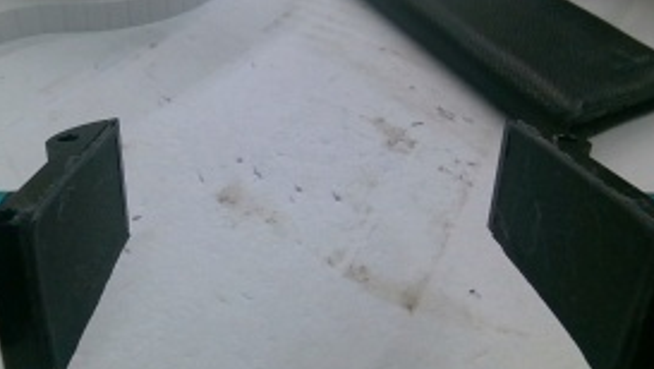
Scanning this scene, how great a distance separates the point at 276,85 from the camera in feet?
0.75

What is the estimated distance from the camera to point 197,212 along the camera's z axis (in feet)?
0.58

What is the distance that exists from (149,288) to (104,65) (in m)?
0.12

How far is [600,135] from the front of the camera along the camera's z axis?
0.24 metres

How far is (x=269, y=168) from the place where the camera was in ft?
0.64

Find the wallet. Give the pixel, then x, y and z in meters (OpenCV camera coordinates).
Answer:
(501, 20), at (0.084, -0.081, 0.260)

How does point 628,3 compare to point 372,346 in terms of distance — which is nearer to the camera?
point 372,346

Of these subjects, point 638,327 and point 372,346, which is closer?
point 638,327

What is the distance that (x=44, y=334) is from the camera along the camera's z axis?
0.230 ft

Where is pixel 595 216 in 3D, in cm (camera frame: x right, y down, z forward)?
(4.0, 0.5, 8.4)

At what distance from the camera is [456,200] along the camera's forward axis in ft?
0.66

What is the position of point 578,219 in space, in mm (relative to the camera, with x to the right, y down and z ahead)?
(39, 5, 88)

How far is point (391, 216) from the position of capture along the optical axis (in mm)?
190

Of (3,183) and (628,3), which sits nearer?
(3,183)

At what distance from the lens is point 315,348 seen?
15.1 centimetres

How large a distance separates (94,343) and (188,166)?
7.2cm

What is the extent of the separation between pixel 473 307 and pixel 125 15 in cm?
19.9
